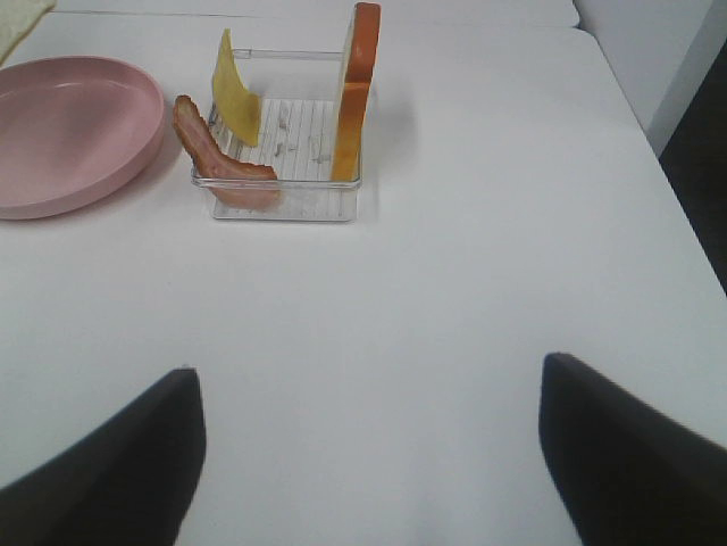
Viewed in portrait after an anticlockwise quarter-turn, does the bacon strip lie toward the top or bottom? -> bottom
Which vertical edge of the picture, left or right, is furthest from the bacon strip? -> right
